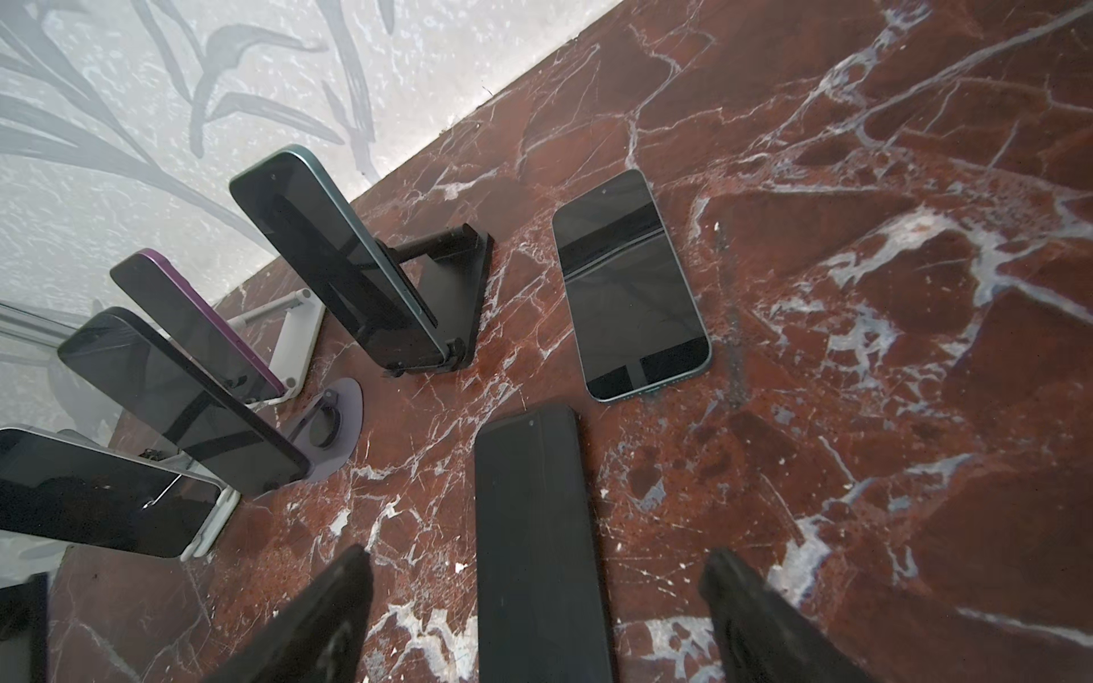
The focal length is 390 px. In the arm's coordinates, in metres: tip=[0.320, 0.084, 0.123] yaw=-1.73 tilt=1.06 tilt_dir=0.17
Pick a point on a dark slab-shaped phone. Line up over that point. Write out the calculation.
Dark slab-shaped phone: pixel (544, 636)
Where the gripper would land: (650, 567)
Error right in the picture ≈ -0.054 m
Error up in the picture ≈ -0.028 m
Picture right, in the arm's axes = (cos(yaw), sin(yaw)) = (cos(-1.73), sin(-1.73)) = (-0.159, -0.987)
Picture up, in the arm's axes = (-sin(yaw), cos(yaw)) = (0.987, -0.159)
Move = error right × picture right + error up × picture up = -0.054 × (-0.159, -0.987) + (-0.028) × (0.987, -0.159) = (-0.019, 0.058) m
Goal = tip + move = (0.320, 0.084) + (-0.019, 0.058) = (0.301, 0.142) m
Distance to move = √((-0.019)² + 0.058²) = 0.061 m
Lined up before moving (within 0.02 m)? 0.061 ≥ 0.02, so no
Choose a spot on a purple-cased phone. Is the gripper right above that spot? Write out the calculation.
Purple-cased phone: pixel (146, 276)
Where the gripper would land: (650, 567)
Error right in the picture ≈ -0.329 m
Error up in the picture ≈ 0.191 m
Picture right, in the arm's axes = (cos(yaw), sin(yaw)) = (cos(-1.73), sin(-1.73)) = (-0.159, -0.987)
Picture up, in the arm's axes = (-sin(yaw), cos(yaw)) = (0.987, -0.159)
Move = error right × picture right + error up × picture up = -0.329 × (-0.159, -0.987) + 0.191 × (0.987, -0.159) = (0.241, 0.294) m
Goal = tip + move = (0.320, 0.084) + (0.241, 0.294) = (0.561, 0.378) m
Distance to move = √(0.241² + 0.294²) = 0.380 m
Lined up (within 0.02 m)? 0.380 ≥ 0.02, so no
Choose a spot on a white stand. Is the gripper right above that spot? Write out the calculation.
White stand: pixel (301, 307)
Where the gripper would land: (650, 567)
Error right in the picture ≈ -0.340 m
Error up in the picture ≈ 0.238 m
Picture right, in the arm's axes = (cos(yaw), sin(yaw)) = (cos(-1.73), sin(-1.73)) = (-0.159, -0.987)
Picture up, in the arm's axes = (-sin(yaw), cos(yaw)) = (0.987, -0.159)
Move = error right × picture right + error up × picture up = -0.340 × (-0.159, -0.987) + 0.238 × (0.987, -0.159) = (0.289, 0.298) m
Goal = tip + move = (0.320, 0.084) + (0.289, 0.298) = (0.609, 0.382) m
Distance to move = √(0.289² + 0.298²) = 0.415 m
Lined up (within 0.02 m)? 0.415 ≥ 0.02, so no
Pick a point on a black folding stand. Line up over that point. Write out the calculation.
Black folding stand: pixel (457, 250)
Where the gripper would land: (650, 567)
Error right in the picture ≈ -0.125 m
Error up in the picture ≈ 0.222 m
Picture right, in the arm's axes = (cos(yaw), sin(yaw)) = (cos(-1.73), sin(-1.73)) = (-0.159, -0.987)
Picture up, in the arm's axes = (-sin(yaw), cos(yaw)) = (0.987, -0.159)
Move = error right × picture right + error up × picture up = -0.125 × (-0.159, -0.987) + 0.222 × (0.987, -0.159) = (0.239, 0.088) m
Goal = tip + move = (0.320, 0.084) + (0.239, 0.088) = (0.559, 0.172) m
Distance to move = √(0.239² + 0.088²) = 0.255 m
Lined up before moving (within 0.02 m)? 0.255 ≥ 0.02, so no
